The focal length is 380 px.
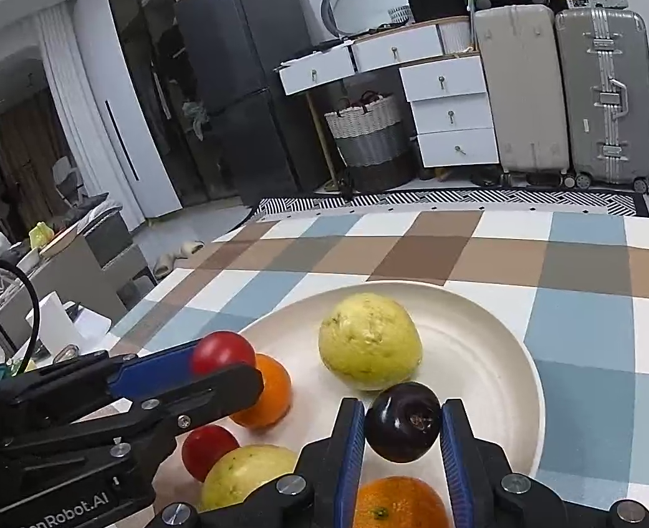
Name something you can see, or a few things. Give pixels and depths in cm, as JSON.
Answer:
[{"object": "small red fruit", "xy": [208, 449], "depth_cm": 16.7}, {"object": "fridge", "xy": [234, 88], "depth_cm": 219.4}, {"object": "large yellow-green fruit", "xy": [368, 341], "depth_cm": 17.2}, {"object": "red tomato", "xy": [224, 352], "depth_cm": 16.1}, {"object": "cream plate", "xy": [500, 362], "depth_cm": 16.6}]

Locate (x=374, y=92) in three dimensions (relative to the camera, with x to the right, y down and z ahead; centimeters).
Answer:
(24.6, -100.1, 206.0)

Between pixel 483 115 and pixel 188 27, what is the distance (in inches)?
77.35

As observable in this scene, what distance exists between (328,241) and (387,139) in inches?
63.18

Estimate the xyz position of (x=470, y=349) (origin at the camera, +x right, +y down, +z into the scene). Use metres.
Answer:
(0.076, 0.045, 0.188)

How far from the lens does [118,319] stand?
4.303 ft

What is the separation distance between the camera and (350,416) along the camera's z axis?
0.104 meters

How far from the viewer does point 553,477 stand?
11.8 centimetres

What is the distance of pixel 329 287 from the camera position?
0.316 meters

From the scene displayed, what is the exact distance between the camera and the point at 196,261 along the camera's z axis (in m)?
0.504

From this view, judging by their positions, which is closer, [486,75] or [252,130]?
[486,75]

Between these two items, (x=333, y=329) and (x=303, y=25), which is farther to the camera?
(x=303, y=25)

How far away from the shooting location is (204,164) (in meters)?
2.982

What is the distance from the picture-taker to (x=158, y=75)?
106.41 inches

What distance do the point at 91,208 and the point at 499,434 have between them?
2104 millimetres

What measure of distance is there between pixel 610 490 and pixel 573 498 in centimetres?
1.7

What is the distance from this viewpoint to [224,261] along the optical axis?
18.12 inches

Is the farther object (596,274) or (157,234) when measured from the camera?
(157,234)
